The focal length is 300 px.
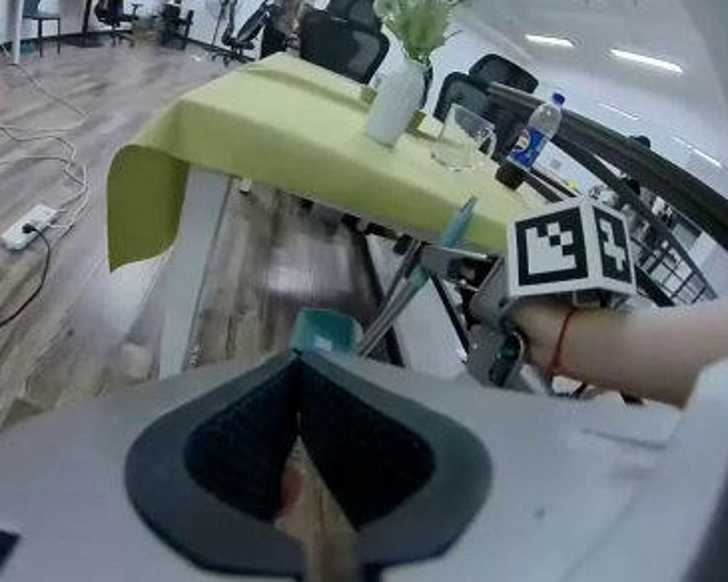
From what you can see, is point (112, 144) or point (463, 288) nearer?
point (463, 288)

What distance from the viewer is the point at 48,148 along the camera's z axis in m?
0.85

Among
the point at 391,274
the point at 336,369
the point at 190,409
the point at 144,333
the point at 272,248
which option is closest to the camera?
the point at 190,409

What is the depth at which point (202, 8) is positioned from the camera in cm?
324.2

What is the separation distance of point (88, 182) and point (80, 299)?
0.67 meters

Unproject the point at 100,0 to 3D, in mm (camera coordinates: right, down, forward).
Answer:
(-3165, -3476, 1620)

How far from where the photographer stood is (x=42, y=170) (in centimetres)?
77.2

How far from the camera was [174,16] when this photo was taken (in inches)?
118.20

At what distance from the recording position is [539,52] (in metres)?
4.97

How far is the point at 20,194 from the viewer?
658 mm

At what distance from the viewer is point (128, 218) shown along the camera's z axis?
254 millimetres

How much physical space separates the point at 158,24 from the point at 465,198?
609.7 centimetres

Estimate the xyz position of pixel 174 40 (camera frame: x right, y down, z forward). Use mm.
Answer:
(-3138, -4220, 3269)

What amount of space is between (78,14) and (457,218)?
476.9cm

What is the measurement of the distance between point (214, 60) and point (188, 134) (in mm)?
5242

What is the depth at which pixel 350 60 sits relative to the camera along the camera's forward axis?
46.03 inches

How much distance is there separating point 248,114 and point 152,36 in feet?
18.75

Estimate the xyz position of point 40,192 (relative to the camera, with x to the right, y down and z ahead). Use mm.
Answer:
(-1277, -307, 726)

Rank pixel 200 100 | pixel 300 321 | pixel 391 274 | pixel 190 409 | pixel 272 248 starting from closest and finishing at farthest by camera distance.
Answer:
1. pixel 190 409
2. pixel 200 100
3. pixel 300 321
4. pixel 272 248
5. pixel 391 274

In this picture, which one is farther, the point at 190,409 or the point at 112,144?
the point at 112,144

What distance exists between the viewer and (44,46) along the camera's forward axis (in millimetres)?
1308

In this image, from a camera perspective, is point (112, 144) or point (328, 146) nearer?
point (328, 146)

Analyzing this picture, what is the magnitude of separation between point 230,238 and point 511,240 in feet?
3.87
